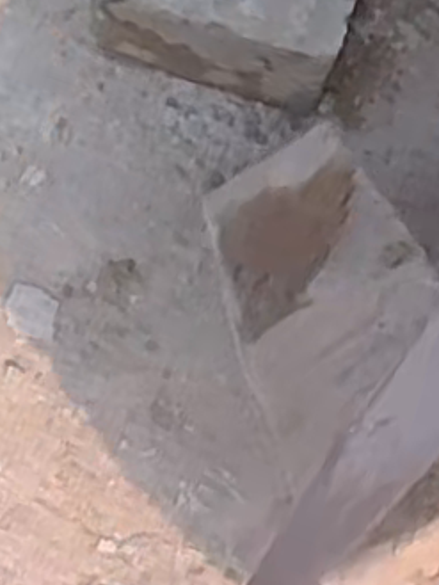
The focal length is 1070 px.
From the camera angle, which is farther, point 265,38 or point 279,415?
point 265,38

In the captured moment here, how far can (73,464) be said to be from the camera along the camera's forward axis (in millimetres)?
449

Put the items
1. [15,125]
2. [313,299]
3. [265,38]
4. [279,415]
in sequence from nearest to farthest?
[279,415]
[313,299]
[265,38]
[15,125]

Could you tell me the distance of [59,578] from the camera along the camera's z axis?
0.44m

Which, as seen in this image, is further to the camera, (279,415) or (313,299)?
(313,299)

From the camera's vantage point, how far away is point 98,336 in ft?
1.52

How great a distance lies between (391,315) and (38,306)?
0.20m

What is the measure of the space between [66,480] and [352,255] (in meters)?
0.18

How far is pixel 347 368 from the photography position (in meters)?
0.29

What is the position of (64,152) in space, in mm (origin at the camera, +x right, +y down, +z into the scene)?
(-71, -64, 483)

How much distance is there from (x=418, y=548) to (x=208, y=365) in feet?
0.75

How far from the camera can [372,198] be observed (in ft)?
1.15

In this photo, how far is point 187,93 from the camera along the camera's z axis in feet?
1.61

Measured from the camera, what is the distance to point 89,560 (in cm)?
44.3

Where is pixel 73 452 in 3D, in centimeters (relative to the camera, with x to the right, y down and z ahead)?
(-6.0, 6.5, 45.0)

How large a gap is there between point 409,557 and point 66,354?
24.2cm

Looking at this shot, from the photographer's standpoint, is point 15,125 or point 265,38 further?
point 15,125

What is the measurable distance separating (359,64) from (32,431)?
22.6cm

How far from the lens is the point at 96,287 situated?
0.47 metres

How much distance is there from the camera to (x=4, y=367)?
0.45 metres

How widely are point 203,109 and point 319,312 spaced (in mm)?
196

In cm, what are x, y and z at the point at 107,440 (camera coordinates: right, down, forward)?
(-4.7, 6.0, 45.4)

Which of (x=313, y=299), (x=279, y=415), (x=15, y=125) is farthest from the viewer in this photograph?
(x=15, y=125)
